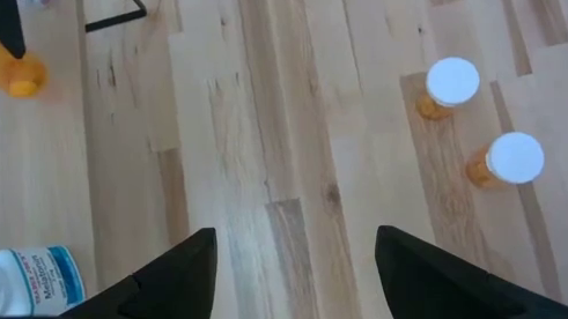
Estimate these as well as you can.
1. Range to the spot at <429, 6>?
0.447 m
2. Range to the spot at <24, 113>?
0.313 m
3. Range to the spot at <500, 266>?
0.383 m
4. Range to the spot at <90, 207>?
0.290 m
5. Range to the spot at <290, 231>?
0.414 m
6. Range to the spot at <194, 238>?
0.096 m
